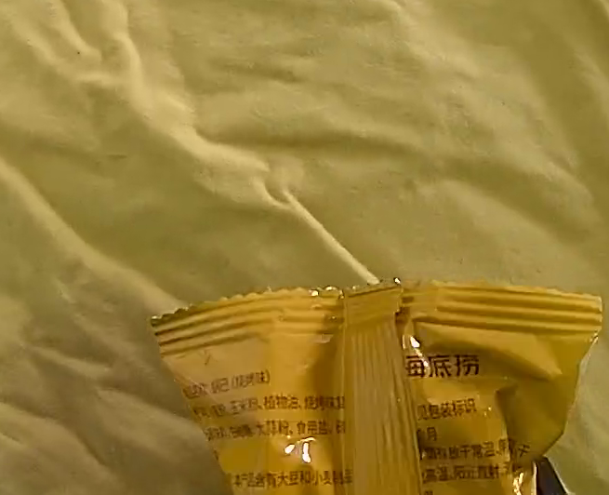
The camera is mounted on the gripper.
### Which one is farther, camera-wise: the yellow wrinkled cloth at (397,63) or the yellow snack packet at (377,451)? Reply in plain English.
Comparing the yellow wrinkled cloth at (397,63) with the yellow snack packet at (377,451), the object at greater depth is the yellow wrinkled cloth.

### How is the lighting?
The lighting is dim with a yellowish tint.

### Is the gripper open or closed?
It can't be told, as the gripper's jaws aren't clearly visible.

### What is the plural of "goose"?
Geese

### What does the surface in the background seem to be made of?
Wrinkled fabric

